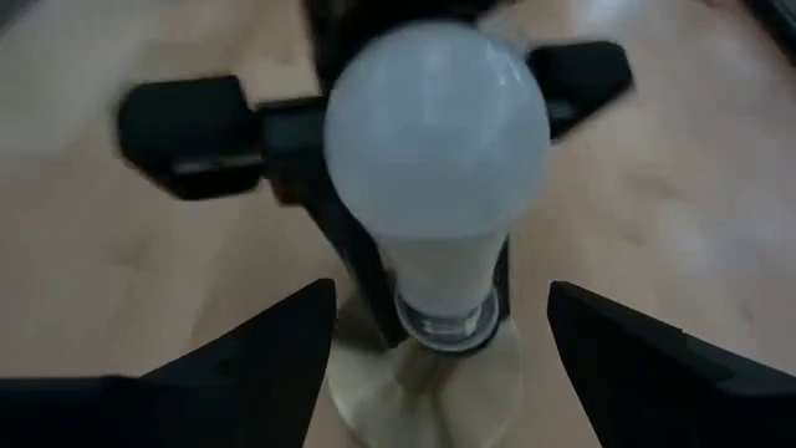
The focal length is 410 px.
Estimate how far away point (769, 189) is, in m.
0.289
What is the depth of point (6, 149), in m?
0.263
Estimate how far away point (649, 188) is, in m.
0.282
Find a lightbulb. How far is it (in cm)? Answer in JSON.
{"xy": [438, 130], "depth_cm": 8.3}
